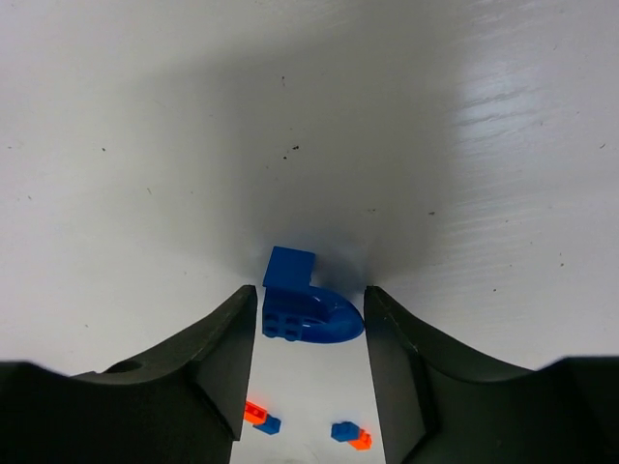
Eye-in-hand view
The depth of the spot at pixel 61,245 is 0.161 m.
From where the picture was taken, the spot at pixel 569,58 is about 0.088 m away.
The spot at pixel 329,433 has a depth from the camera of 0.261 m.
